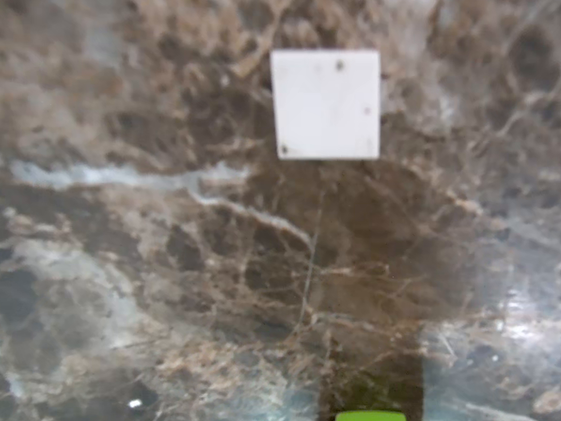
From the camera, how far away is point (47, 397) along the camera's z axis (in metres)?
0.11

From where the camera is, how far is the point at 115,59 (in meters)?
0.08

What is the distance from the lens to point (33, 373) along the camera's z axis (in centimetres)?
10.7

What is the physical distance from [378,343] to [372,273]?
0.02 m

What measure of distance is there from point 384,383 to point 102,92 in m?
0.08

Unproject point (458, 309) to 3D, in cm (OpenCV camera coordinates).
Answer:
(4.1, 2.1, 7.5)

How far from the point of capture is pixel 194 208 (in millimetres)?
82

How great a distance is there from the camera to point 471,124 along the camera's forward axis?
0.205ft

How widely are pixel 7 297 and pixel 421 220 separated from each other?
97 mm

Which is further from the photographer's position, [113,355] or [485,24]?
[113,355]

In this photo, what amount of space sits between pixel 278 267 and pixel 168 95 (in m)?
0.04

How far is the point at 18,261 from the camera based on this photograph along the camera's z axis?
0.10m

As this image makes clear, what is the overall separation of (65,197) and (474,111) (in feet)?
0.28

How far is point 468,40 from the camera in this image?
0.06 metres

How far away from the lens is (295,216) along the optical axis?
3.03 inches

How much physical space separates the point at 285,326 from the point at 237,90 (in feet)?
0.16

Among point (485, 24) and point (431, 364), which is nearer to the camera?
point (485, 24)

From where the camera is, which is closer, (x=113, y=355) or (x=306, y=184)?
(x=306, y=184)

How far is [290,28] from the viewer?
0.217 feet

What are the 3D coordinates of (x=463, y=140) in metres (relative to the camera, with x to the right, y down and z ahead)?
(0.035, -0.013, 0.064)

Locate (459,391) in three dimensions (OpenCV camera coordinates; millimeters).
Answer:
(46, 44, 81)
